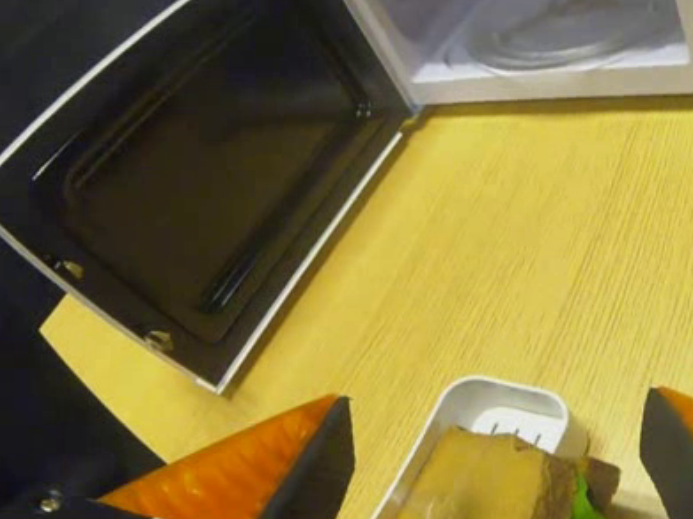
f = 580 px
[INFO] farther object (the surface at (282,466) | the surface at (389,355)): the surface at (389,355)
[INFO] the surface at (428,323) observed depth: 15.2 inches
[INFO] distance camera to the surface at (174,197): 15.8 inches
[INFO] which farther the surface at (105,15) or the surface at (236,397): the surface at (105,15)
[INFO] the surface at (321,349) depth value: 17.0 inches
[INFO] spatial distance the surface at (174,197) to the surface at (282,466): 12.6 inches
